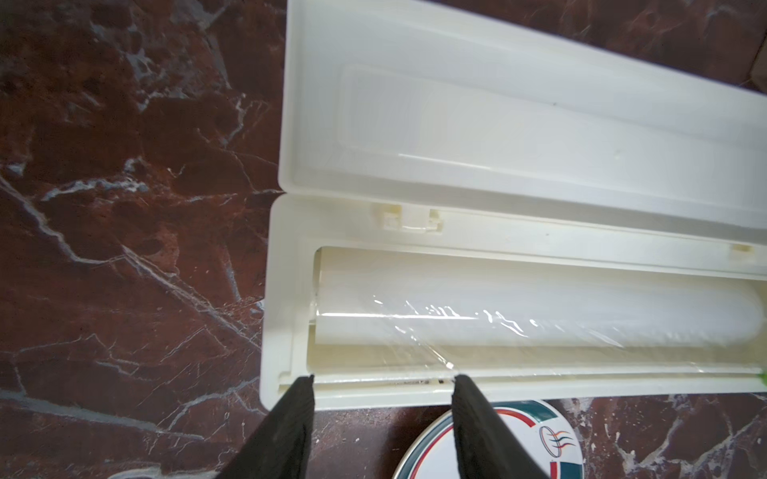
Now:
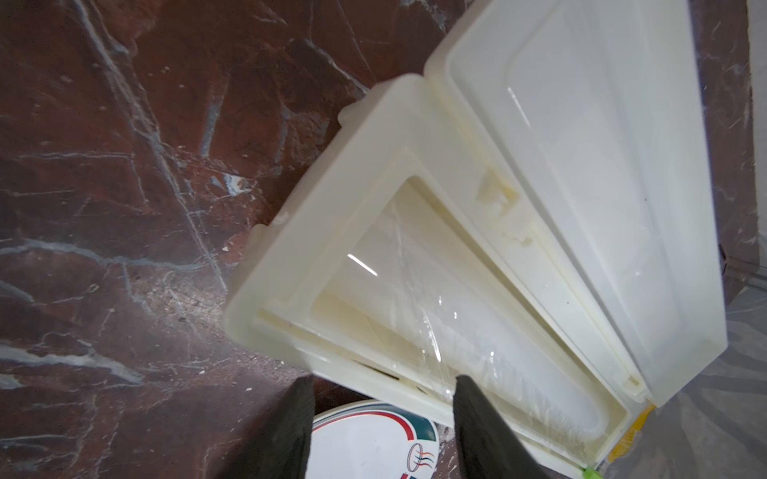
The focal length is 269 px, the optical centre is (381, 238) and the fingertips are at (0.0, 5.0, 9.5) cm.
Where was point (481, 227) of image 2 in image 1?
[398, 239]
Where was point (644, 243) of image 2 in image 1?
[597, 130]
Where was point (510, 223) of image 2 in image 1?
[412, 225]
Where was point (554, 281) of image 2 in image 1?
[509, 229]
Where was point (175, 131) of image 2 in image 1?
[217, 298]
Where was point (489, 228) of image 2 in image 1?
[405, 236]
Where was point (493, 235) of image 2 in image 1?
[410, 240]
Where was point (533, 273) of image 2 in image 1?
[480, 237]
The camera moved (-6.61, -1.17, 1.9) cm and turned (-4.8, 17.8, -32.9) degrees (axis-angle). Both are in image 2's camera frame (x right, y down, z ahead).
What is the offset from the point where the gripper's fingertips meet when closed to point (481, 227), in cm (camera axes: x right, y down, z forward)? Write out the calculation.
In image 1: (398, 239)
Lens distortion: small
With the camera's turn undone = (398, 239) rotated by (4.8, -17.8, 32.9) degrees = (321, 203)
Disparity in x = 321 - 481 = -160 px
Pixels from centre = 321 - 381 = -60 px
Depth = (focal length × move right - pixels from centre × move ahead) / disparity = (269 × (-6.61) - (-60) × 1.9) / (-160) = (-1778.09 - (-114)) / (-160) = -1664.09 / (-160) = 10.4 cm
Right of the camera = (x - centre x) × depth / focal length = (481 - 381) × 10.4 / 269 = 3.9 cm
Down from the camera = (y - centre y) × depth / focal length = (227 - 238) × 10.4 / 269 = -0.4 cm
From the fingertips = (right, down, depth) - fingertips = (3.9, -0.4, 10.4) - (0.0, 5.0, 9.5) = (3.9, -5.4, 0.9) cm
Between the fingers? no
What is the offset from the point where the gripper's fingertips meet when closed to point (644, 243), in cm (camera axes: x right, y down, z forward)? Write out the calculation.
In image 1: (597, 130)
Lens distortion: small
With the camera's turn undone = (597, 130) rotated by (4.8, -17.8, 32.9) degrees = (513, 220)
Disparity in x = 513 - 644 = -131 px
Pixels from centre = 513 - 381 = 132 px
Depth = (focal length × move right - pixels from centre × move ahead) / disparity = (269 × (-6.61) - 132 × 1.9) / (-131) = (-1778.09 - 250.8) / (-131) = -2028.89 / (-131) = 15.5 cm
Right of the camera = (x - centre x) × depth / focal length = (644 - 381) × 15.5 / 269 = 15.2 cm
Down from the camera = (y - centre y) × depth / focal length = (243 - 238) × 15.5 / 269 = 0.3 cm
From the fingertips = (right, down, depth) - fingertips = (15.2, 0.3, 15.5) - (0.0, 5.0, 9.5) = (15.2, -4.7, 6.0) cm
Between the fingers? no
